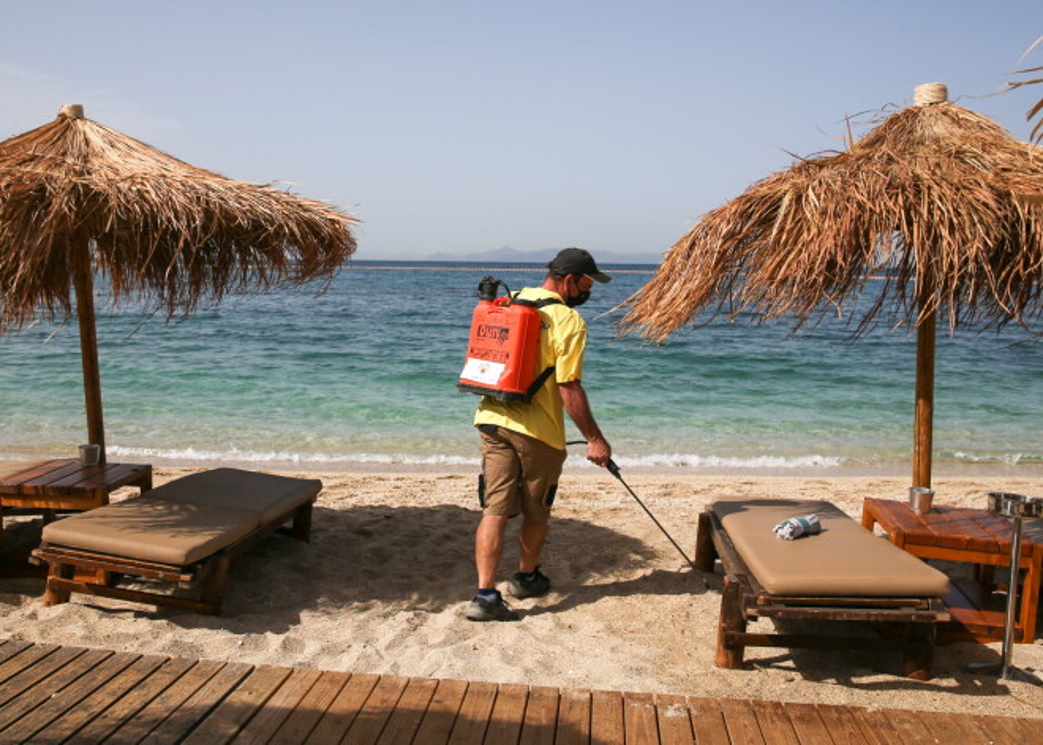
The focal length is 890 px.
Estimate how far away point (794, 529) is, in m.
3.648
